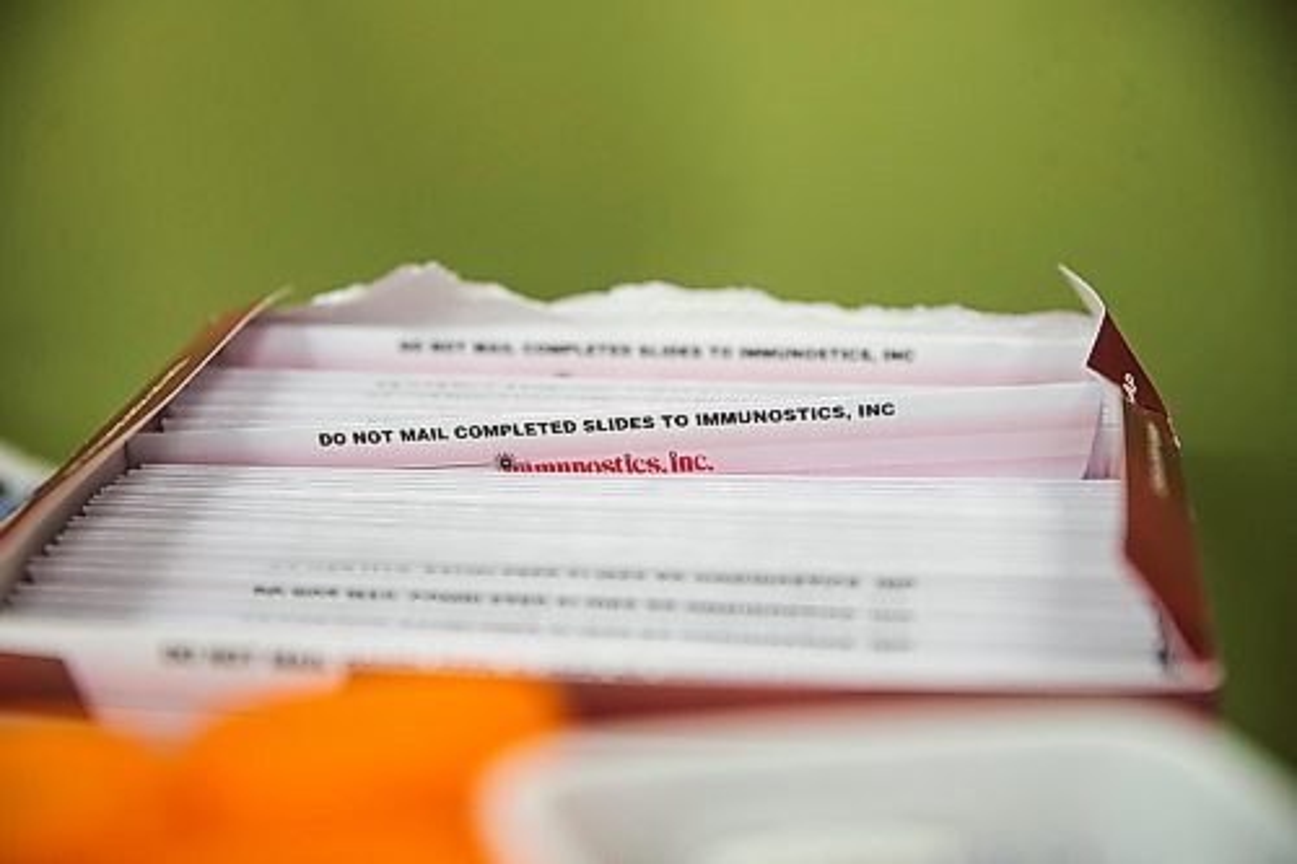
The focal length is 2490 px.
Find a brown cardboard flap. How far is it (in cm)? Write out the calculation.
Location: (1158, 502)
Edge pixels: (1106, 315), (1212, 683)
Size in pixels = √((1212 - 1106)² + (683 - 315)²) = 383 px
Actual size ≈ 4.6 cm
Distance = focal length · actual size / size in pixels = 2490 · 4.6 / 383 = 29.9 cm
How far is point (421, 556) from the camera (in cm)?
31.1
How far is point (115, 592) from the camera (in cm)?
30.7
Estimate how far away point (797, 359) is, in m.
0.363
